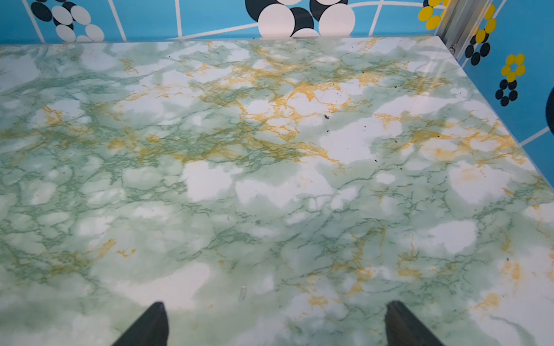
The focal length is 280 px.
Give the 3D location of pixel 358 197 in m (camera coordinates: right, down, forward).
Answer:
(0.071, 0.020, 0.246)

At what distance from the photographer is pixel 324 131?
0.290 metres

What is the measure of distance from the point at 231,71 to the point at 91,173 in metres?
0.191

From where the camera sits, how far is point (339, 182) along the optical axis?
0.835 ft

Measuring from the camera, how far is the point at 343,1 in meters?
0.394

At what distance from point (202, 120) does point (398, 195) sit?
0.204 meters

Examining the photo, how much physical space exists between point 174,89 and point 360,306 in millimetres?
281

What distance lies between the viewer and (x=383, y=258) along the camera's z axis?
216 mm

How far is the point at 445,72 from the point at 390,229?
244 mm

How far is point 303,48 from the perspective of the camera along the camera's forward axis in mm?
382

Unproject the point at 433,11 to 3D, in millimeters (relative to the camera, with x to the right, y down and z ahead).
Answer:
(235, -229, 415)

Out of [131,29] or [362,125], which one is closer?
[362,125]

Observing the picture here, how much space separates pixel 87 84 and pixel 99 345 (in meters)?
0.273

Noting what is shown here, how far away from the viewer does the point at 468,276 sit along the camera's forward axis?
0.211m

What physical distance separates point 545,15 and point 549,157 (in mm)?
148

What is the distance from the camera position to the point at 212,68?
347 millimetres

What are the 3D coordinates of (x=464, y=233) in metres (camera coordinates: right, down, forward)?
(0.151, 0.045, 0.231)

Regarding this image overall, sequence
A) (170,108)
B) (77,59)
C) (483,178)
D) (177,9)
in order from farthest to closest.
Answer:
1. (177,9)
2. (77,59)
3. (170,108)
4. (483,178)

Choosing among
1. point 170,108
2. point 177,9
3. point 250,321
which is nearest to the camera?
point 250,321

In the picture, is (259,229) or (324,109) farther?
(324,109)

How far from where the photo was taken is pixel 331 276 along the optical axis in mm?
207

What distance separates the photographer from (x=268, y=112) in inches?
11.94

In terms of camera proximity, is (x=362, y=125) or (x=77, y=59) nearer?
(x=362, y=125)
